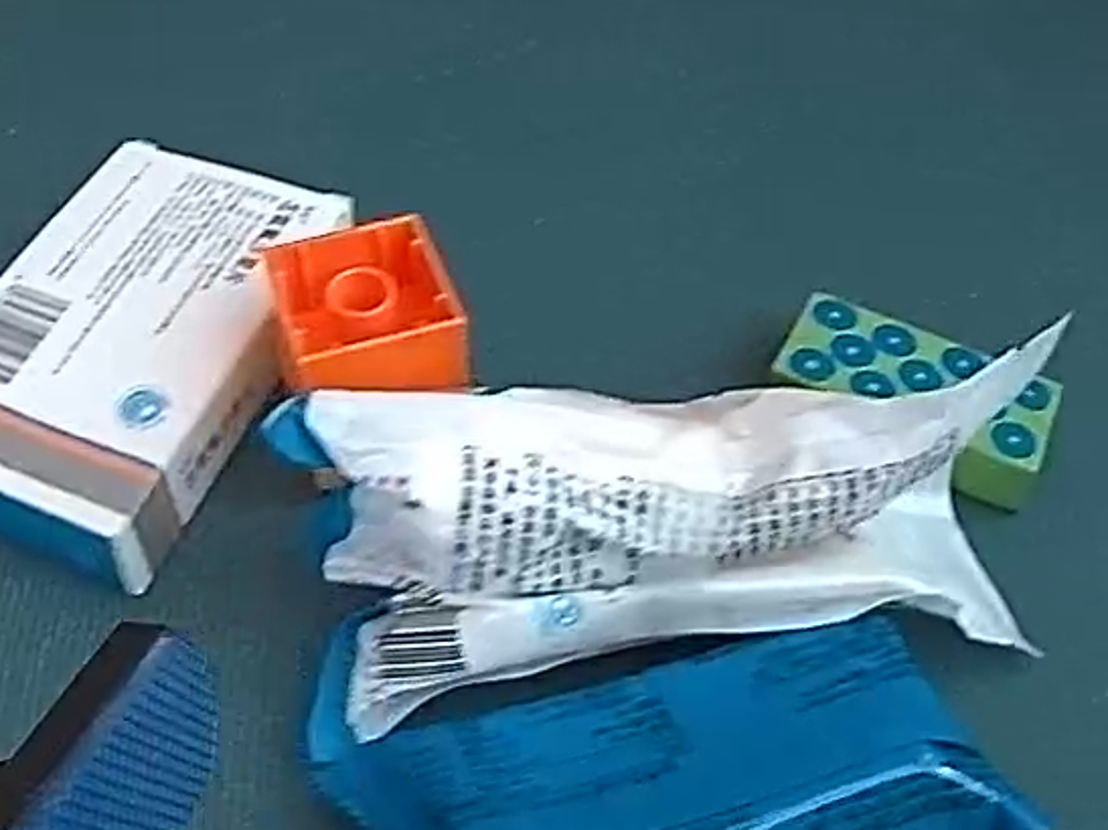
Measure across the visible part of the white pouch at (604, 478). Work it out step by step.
True size ≈ 10.1 cm
Edges: (349, 502), (964, 445)
Size in pixels = √((964 − 349)² + (502 − 445)²) = 618 px
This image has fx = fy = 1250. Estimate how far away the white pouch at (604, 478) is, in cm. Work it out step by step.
Distance = focal length × true size ÷ size in pixels = 1250 × 10.1 ÷ 618 = 20.4 cm
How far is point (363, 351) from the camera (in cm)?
21.4
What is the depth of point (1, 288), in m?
0.236
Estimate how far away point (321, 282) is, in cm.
23.3
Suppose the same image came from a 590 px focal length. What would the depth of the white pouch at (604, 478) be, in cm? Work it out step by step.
Distance = focal length × true size ÷ size in pixels = 590 × 10.1 ÷ 618 = 9.6 cm
